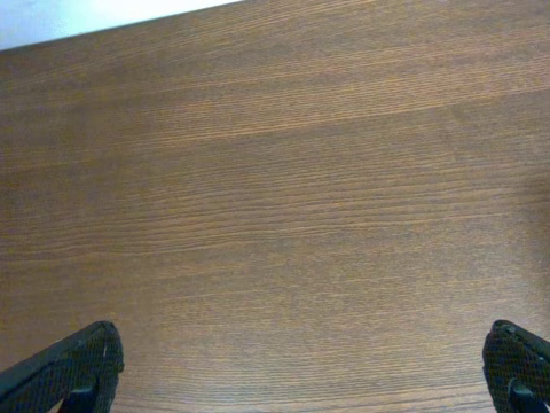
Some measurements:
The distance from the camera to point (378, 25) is thirty-six centimetres.
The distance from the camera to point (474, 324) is thirty centimetres.
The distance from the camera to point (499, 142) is thirty-one centimetres.
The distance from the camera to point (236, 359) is thirty-four centimetres.
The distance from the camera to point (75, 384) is eight centimetres.
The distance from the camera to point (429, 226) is thirty-two centimetres.
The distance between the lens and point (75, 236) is forty centimetres.
